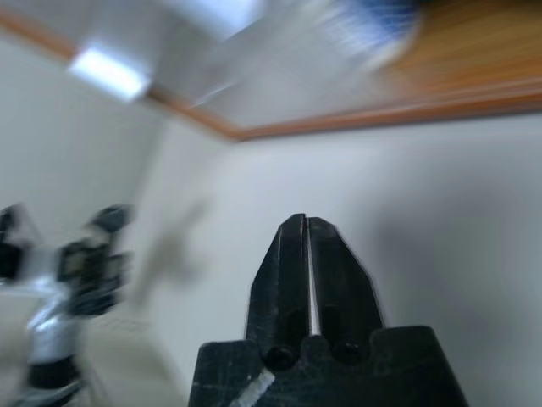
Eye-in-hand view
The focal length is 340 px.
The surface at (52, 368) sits 38.8 cm from the camera.
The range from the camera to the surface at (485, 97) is 16.5 cm.
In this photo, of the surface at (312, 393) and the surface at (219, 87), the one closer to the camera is the surface at (312, 393).
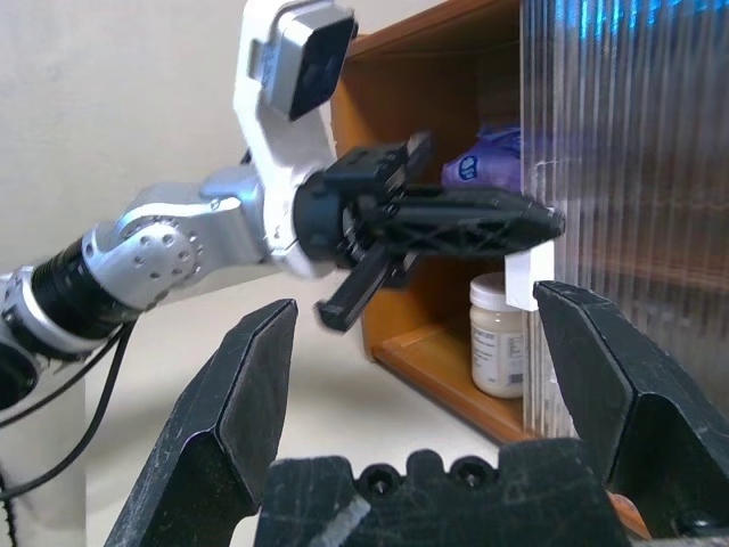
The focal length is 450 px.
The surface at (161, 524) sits 5.8 cm from the camera.
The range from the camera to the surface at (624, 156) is 21.0 cm.
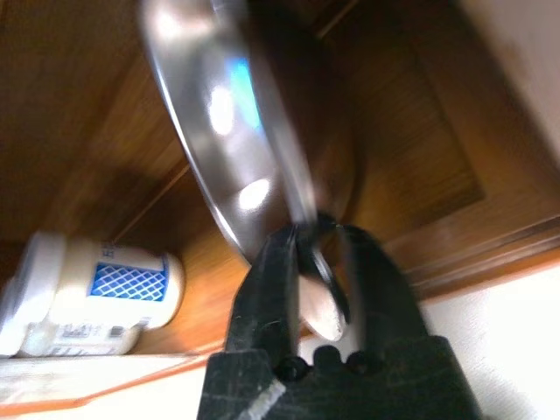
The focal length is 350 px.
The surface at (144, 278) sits 26.4 cm from the camera.
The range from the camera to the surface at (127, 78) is 22.0 cm.
